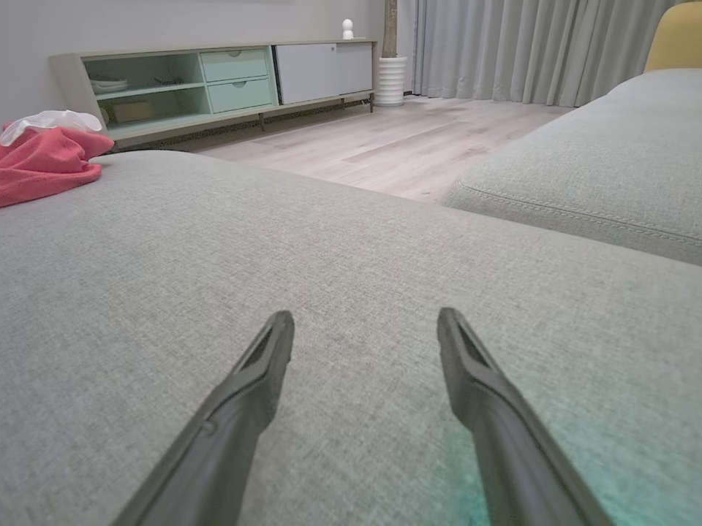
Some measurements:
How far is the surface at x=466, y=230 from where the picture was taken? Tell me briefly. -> I'd estimate 22.1 centimetres.
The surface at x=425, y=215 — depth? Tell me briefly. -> Somewhere near 24.4 centimetres.
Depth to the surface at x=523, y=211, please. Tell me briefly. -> I'd say 37.8 centimetres.
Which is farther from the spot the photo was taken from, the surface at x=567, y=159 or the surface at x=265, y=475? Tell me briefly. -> That's the surface at x=567, y=159.
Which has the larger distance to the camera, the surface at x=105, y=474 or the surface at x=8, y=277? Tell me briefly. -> The surface at x=8, y=277 is further away.
